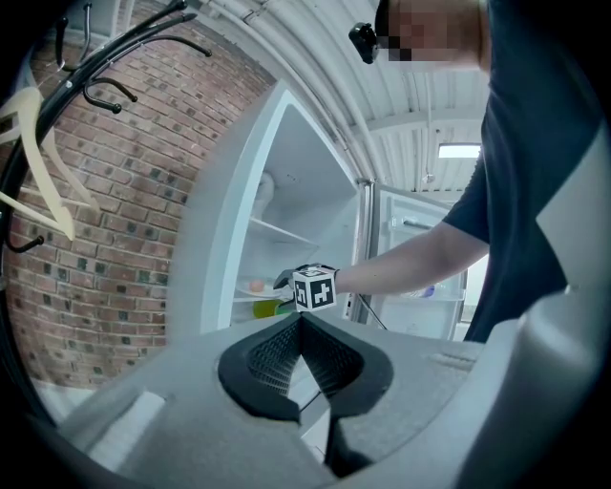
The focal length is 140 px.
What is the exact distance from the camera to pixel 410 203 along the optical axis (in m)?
0.479

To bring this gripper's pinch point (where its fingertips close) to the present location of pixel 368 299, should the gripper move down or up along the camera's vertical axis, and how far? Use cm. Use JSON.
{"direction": "down", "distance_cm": 13.5}

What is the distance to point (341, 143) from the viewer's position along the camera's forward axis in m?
1.430

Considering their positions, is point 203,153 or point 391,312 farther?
point 203,153

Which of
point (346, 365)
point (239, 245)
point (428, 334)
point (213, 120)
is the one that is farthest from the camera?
point (213, 120)

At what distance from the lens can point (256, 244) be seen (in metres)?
0.674

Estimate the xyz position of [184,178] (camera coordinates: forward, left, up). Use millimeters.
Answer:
(486, 522, 281)

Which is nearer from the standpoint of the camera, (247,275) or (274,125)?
(274,125)

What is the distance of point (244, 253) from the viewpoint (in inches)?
24.70

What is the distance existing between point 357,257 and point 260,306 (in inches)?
18.01

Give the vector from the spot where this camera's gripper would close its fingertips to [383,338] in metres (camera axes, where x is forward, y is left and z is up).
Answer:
(-0.045, -0.035, 0.000)

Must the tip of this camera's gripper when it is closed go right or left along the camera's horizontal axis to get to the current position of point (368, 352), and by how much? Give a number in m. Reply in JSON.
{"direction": "right", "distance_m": 0.022}

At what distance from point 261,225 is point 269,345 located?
0.358m

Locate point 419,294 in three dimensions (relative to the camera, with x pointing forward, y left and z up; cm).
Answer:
(41.9, -40.8, -18.5)

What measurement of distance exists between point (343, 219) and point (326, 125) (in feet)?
4.487

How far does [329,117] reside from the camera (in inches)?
45.15

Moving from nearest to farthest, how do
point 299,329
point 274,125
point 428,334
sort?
point 299,329
point 274,125
point 428,334

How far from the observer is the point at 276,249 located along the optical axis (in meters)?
0.721

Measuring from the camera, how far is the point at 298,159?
1.303 ft

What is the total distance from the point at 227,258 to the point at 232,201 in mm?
70

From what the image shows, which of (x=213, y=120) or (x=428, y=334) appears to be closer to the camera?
(x=428, y=334)

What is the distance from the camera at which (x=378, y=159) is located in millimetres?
1588

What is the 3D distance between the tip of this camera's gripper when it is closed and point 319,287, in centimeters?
15.9

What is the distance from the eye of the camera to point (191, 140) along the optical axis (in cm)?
47.4

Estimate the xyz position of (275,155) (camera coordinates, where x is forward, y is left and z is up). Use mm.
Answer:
(381, 87, 258)

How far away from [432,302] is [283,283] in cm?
55.9

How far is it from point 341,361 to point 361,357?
0.057ft
